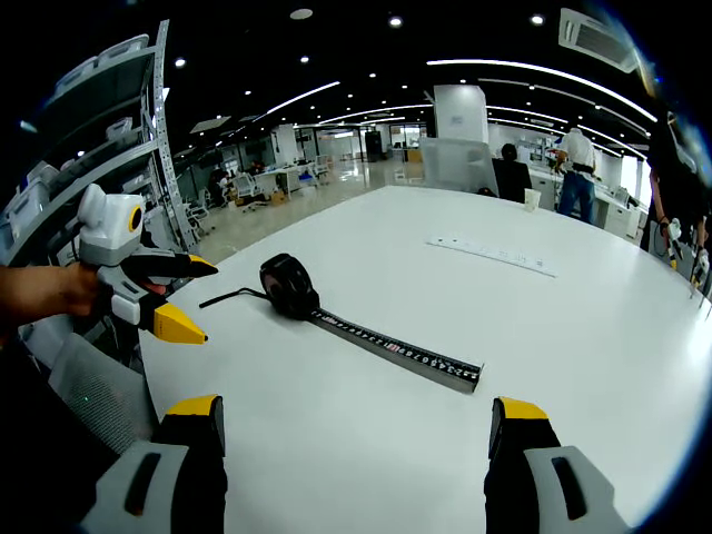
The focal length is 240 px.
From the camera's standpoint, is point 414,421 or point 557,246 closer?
point 414,421

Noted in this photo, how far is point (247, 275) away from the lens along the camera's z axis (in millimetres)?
481

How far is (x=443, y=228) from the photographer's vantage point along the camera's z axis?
56.2 cm

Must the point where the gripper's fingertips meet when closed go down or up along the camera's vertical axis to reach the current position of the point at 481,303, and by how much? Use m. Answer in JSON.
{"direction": "up", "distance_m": 0.034}

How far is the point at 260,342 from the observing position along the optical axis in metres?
0.301

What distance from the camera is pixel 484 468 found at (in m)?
0.132

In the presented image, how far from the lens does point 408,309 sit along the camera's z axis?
1.053ft

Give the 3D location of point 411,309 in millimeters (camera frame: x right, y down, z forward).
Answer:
(73, 36, 321)

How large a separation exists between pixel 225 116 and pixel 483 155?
5.440 meters

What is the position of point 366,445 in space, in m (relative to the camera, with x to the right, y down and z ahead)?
(0.007, 0.142, 0.173)

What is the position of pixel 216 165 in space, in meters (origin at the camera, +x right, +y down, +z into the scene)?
(-3.735, -3.131, 4.785)

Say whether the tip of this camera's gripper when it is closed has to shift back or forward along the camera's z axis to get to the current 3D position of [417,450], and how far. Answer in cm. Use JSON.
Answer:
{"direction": "forward", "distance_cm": 3.7}

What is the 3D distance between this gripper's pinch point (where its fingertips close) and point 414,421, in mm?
102

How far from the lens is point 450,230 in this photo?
1.791 ft

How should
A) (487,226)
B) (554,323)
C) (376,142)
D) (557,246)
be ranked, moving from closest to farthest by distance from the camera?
(554,323) → (557,246) → (487,226) → (376,142)

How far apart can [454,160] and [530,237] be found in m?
0.835

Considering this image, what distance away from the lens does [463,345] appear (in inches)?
10.00

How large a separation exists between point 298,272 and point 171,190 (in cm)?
88.8

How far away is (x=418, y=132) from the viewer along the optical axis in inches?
199.64

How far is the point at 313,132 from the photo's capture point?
5.106 m

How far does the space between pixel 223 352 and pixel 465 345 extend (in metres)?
0.324

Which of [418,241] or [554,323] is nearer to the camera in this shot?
[554,323]

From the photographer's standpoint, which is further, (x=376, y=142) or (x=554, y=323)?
(x=376, y=142)

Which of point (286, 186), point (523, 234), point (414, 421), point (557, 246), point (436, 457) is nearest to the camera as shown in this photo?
point (436, 457)

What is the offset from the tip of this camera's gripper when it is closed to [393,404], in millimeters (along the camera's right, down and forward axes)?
(30, 55, 80)

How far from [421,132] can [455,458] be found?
6564mm

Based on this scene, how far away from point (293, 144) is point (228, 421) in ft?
20.954
